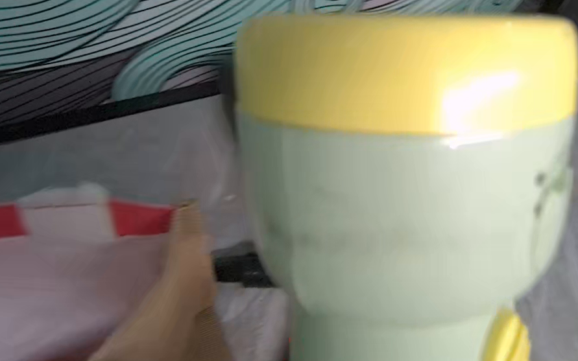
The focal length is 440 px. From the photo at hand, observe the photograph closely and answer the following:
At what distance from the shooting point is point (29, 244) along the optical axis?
27.9 cm

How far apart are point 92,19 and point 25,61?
0.250 feet

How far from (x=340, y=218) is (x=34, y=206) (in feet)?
0.786

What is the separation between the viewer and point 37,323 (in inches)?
14.03

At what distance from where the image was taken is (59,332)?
14.88 inches

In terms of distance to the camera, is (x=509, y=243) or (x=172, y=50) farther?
(x=172, y=50)

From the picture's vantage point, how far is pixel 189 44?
559 millimetres

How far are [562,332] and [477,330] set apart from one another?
517 mm

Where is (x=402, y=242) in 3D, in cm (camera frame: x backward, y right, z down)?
(-5.3, 1.4, 0.7)

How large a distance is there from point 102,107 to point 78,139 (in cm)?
5.2

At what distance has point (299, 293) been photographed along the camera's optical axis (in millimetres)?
63

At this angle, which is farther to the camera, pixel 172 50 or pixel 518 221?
pixel 172 50

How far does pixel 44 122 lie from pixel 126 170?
0.115 m

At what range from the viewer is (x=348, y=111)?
51 millimetres

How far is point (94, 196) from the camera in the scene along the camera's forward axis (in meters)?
0.261

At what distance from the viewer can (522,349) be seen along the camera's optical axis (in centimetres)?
6.3

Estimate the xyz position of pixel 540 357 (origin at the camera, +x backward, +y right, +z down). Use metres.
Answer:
(-0.455, 0.274, 0.183)

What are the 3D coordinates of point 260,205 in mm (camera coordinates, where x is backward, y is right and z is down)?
(-65, -3, 3)

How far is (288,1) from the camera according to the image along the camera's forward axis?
1.808 feet

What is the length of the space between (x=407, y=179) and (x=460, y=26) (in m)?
0.018
